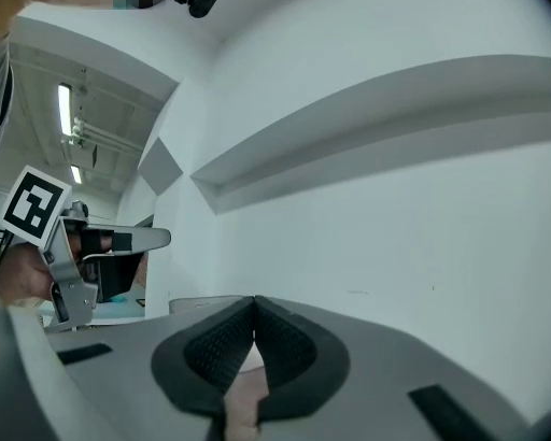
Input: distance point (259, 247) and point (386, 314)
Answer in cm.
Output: 41.1 centimeters.
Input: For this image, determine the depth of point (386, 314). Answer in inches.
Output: 12.2 inches.
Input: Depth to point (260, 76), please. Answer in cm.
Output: 48.3 centimeters.
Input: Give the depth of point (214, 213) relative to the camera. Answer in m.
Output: 0.728 meters.
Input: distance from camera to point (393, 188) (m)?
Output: 0.354 meters.
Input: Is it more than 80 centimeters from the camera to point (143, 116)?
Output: Yes.
